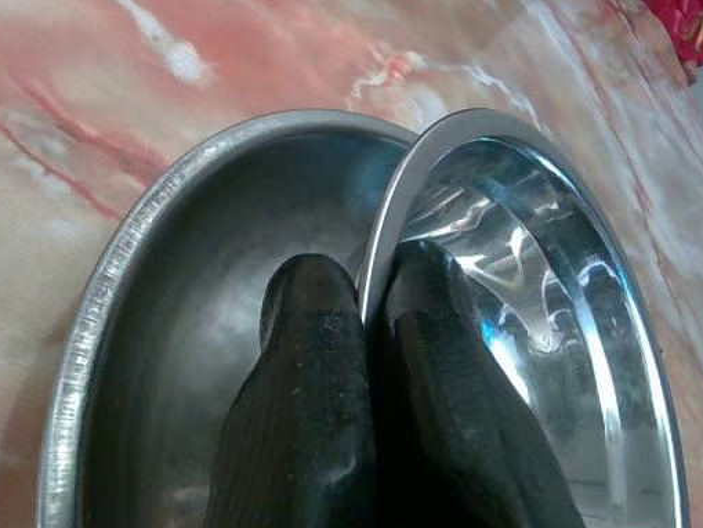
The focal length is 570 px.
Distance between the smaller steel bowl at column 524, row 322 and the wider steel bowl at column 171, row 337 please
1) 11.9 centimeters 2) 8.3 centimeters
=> 1
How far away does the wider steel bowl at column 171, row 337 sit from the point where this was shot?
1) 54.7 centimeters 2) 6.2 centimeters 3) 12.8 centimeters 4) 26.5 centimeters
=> 3
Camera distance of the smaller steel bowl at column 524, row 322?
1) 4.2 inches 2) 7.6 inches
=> 2
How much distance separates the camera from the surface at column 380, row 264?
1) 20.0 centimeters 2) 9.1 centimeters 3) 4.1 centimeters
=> 2
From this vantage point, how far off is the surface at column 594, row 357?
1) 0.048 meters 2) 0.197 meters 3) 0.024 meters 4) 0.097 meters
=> 2
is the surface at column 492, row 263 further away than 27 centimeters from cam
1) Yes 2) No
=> 2
